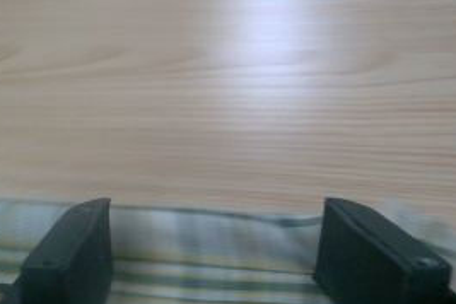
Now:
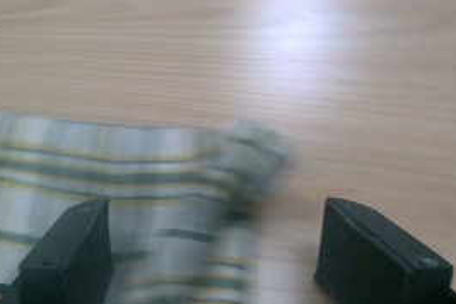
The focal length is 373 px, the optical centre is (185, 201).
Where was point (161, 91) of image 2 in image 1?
[266, 155]
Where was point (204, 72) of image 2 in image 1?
[306, 130]
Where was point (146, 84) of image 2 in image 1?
[247, 148]
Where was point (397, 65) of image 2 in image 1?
out of view
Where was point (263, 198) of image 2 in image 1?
hidden
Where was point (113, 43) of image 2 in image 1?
[195, 99]
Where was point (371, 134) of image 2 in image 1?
out of view
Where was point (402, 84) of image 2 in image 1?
out of view
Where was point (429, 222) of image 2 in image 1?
out of view
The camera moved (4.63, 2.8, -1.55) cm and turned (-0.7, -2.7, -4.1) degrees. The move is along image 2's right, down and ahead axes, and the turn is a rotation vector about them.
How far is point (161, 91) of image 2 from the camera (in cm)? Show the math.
In image 1: (266, 155)
Lens distortion: small
With the camera's turn undone = (266, 155) rotated by (0.7, 2.7, 4.1) degrees = (288, 156)
Disparity in x = 288 - 161 = 127 px
Pixels from centre = 288 - 185 = 103 px
Depth = (focal length * move right - pixels from centre * move ahead) / disparity = (373 * 4.63 - 103 * (-1.55)) / 127 = (1726.99 - (-159.65)) / 127 = 1886.64 / 127 = 14.9 cm
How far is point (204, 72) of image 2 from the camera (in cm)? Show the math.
In image 1: (306, 130)
Lens distortion: small
With the camera's turn undone = (306, 130) rotated by (0.7, 2.7, 4.1) degrees = (331, 134)
Disparity in x = 331 - 204 = 127 px
Pixels from centre = 331 - 185 = 146 px
Depth = (focal length * move right - pixels from centre * move ahead) / disparity = (373 * 4.63 - 146 * (-1.55)) / 127 = (1726.99 - (-226.3)) / 127 = 1953.29 / 127 = 15.4 cm
